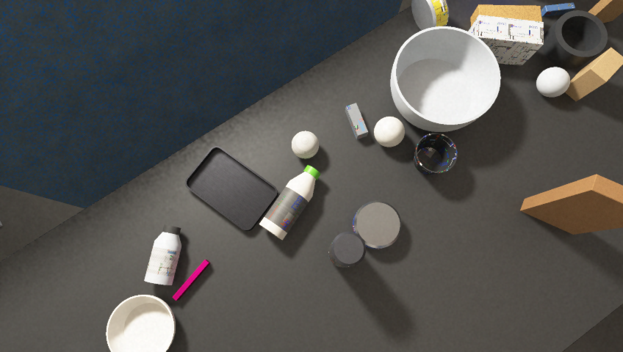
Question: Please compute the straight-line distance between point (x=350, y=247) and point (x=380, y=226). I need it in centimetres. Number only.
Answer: 12

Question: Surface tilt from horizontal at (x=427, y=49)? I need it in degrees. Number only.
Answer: 73

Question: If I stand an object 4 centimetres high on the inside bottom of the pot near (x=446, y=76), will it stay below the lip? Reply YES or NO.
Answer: YES.

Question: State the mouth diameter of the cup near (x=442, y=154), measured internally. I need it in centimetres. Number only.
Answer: 7

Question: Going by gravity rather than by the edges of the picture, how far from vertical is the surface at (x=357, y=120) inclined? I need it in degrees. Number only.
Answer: 89

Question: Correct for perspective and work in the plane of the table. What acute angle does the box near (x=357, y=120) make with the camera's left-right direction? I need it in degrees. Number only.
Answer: 70

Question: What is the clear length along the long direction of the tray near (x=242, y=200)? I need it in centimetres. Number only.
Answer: 15

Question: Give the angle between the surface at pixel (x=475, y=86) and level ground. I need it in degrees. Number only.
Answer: 68

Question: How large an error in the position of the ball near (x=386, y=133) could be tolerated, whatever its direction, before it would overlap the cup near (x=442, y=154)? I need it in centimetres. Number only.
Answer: 3

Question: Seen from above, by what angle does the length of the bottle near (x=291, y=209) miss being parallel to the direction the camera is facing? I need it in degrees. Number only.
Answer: 34

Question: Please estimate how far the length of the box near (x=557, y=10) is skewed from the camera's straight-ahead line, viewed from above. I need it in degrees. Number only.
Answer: 83

